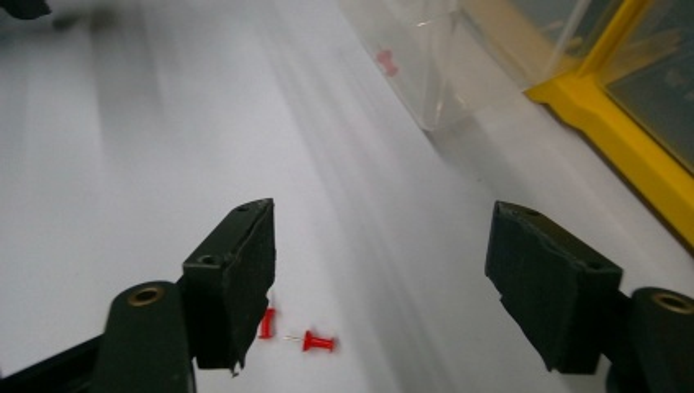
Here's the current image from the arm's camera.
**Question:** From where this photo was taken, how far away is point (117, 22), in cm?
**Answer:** ~27.5 cm

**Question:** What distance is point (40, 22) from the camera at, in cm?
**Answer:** ~28.4 cm

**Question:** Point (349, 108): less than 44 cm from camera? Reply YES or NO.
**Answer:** YES

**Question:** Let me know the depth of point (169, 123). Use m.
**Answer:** ~0.225 m

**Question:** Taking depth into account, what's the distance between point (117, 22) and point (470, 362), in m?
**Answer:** ~0.335 m

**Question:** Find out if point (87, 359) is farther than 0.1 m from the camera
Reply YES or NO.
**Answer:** NO

